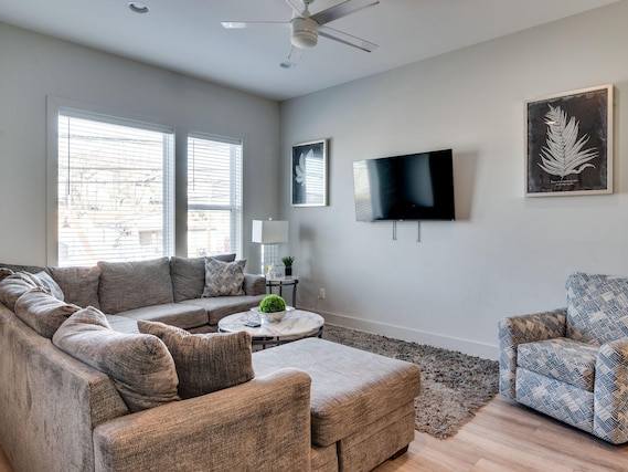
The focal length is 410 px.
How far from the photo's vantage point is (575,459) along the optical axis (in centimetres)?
220

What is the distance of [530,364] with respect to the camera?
8.74 ft

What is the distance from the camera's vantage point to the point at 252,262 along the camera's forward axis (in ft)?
17.7

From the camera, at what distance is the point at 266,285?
4630 mm

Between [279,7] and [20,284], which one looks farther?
[279,7]

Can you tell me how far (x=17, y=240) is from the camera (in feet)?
11.6

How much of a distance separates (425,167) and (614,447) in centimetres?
263

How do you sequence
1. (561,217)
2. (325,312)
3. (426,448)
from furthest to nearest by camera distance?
(325,312), (561,217), (426,448)

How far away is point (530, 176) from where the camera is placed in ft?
11.3

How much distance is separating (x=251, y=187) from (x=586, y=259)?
3.76 metres

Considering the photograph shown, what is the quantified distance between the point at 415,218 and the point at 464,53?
5.32ft

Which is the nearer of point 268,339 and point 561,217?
point 268,339

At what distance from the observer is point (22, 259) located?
358 cm

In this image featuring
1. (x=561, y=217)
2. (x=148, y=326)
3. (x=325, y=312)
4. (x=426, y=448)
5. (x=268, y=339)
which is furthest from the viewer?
(x=325, y=312)

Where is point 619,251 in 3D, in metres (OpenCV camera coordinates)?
(2.30, 0.12, 3.07)

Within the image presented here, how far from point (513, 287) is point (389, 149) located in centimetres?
190

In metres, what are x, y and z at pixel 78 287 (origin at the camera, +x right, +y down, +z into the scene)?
(-2.03, 0.45, 3.57)

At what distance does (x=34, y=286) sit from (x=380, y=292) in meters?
3.20

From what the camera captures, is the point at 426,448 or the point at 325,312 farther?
the point at 325,312

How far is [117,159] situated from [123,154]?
0.28 ft

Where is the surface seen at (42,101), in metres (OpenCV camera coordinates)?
(-2.39, -1.19, 3.64)

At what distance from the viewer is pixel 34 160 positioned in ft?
11.8

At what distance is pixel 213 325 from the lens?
12.7 ft
